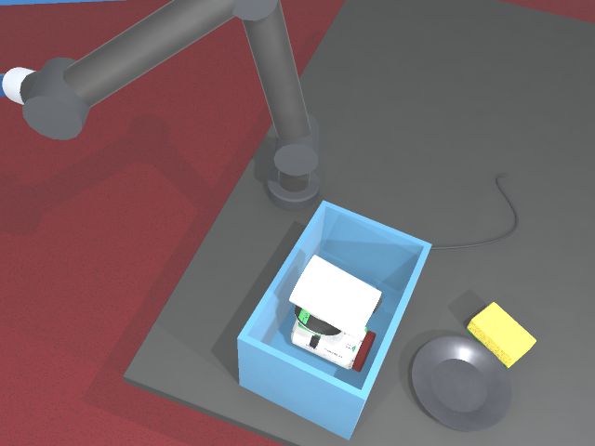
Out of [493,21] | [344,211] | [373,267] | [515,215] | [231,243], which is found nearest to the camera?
[344,211]

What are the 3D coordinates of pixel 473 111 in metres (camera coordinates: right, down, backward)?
(0.443, -0.281, -1.441)

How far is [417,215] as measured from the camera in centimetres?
121.7

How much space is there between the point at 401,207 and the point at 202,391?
56.4 cm

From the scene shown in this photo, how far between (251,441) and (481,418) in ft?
2.914

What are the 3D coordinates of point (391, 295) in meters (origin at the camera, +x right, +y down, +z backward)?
(0.178, 0.136, -1.085)

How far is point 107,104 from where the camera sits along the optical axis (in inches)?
98.75

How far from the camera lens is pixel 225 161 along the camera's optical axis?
2.337 m

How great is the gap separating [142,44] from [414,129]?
74.4 cm

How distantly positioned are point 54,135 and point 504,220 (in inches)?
35.09

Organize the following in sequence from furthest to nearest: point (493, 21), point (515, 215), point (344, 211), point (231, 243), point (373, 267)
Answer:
point (493, 21)
point (515, 215)
point (231, 243)
point (373, 267)
point (344, 211)

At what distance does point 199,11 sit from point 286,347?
0.566m

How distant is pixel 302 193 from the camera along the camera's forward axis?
3.898 feet

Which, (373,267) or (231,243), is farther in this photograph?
(231,243)

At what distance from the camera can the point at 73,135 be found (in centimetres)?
87.9

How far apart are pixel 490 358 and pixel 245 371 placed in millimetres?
429

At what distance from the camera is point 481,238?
118.8 cm

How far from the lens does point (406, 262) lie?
1002 mm

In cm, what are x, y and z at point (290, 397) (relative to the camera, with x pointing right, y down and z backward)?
(-1.1, 27.2, -89.6)

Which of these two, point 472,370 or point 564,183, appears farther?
point 564,183

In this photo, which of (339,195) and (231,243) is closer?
(231,243)

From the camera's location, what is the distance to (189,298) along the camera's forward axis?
41.64 inches

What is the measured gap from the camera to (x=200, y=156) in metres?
2.345
